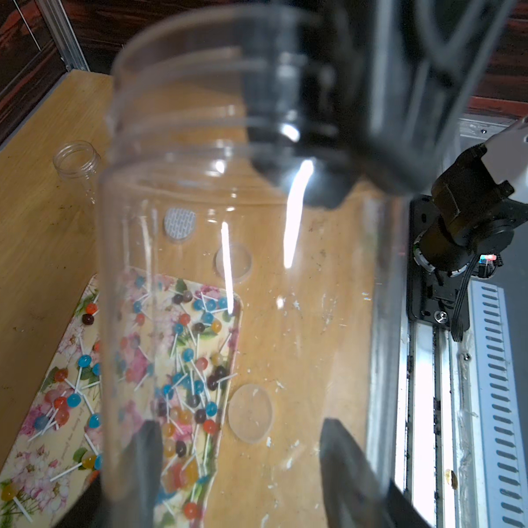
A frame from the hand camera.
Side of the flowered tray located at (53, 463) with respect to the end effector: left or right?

left

